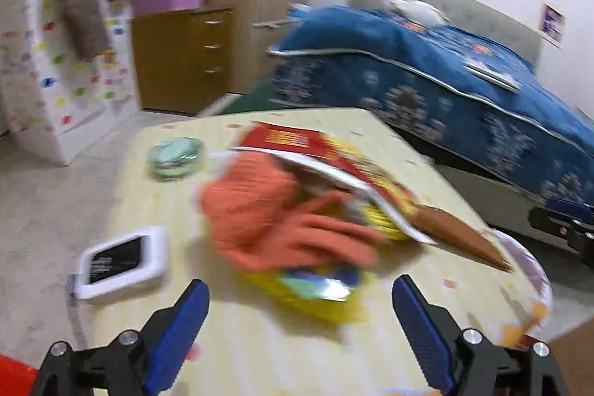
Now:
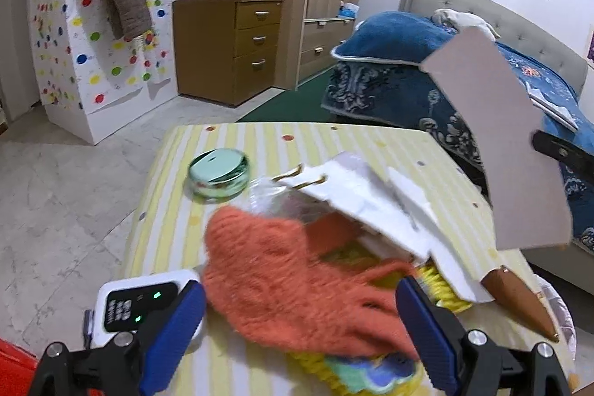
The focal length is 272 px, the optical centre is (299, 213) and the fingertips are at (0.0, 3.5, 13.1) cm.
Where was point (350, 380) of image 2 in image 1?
[301, 290]
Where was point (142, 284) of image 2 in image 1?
[119, 243]
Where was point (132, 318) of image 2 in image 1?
[113, 268]
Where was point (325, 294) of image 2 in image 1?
[275, 222]
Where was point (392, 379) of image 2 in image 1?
[340, 288]
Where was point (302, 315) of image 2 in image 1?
[258, 240]
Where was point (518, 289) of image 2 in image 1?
[454, 225]
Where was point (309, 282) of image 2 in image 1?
[265, 213]
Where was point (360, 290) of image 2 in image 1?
[304, 216]
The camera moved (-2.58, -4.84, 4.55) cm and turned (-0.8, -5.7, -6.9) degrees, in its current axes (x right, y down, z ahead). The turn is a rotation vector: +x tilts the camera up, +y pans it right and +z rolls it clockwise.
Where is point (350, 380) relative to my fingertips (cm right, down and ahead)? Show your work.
In image 1: (301, 290)
Lens distortion: too large to triangulate
Estimated depth ≈ 13.2 cm
Right of the camera ≈ 2.9 cm
Down from the camera ≈ 9.5 cm
From the fingertips = (right, down, depth) - fingertips = (2.9, 9.5, 13.2) - (0.0, 3.5, 13.1) = (2.9, 6.0, 0.1) cm
Is that point where the fingertips would close? no
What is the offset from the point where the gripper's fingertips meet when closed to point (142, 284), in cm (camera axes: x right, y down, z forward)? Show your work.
In image 1: (119, 243)
Lens distortion: too large to triangulate
Estimated depth ≈ 17.8 cm
Right of the camera ≈ -12.1 cm
Down from the camera ≈ 5.5 cm
From the fingertips = (right, down, depth) - fingertips = (-12.1, 5.5, 17.8) - (0.0, 3.5, 13.1) = (-12.1, 2.0, 4.7) cm
Is that point where the fingertips would close? no
